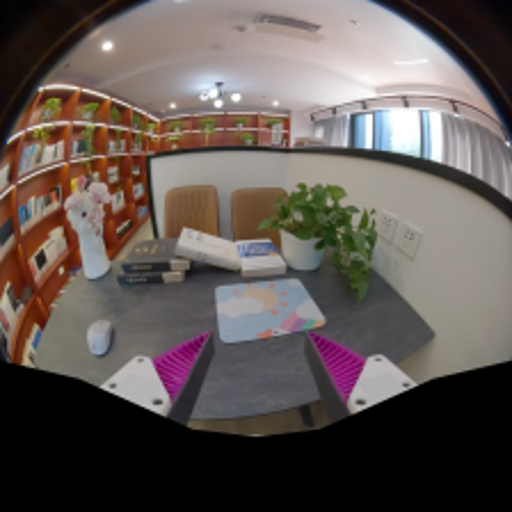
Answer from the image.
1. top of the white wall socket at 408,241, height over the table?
21.6 centimetres
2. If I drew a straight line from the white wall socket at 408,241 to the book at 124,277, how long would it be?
90.0 centimetres
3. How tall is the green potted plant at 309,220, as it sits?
26.6 centimetres
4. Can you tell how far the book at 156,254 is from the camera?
59.4 centimetres
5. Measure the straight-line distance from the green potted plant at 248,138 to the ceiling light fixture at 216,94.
220.8 centimetres
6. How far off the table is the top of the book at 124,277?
3.0 centimetres
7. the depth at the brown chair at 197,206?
140.6 centimetres
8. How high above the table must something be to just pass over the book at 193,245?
10.3 centimetres
